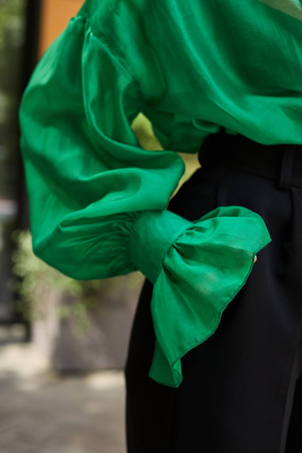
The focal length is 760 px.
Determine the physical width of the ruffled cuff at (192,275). Around 123 mm.
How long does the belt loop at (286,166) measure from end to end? Around 52 mm.
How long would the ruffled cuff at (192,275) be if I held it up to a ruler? Around 198 mm.
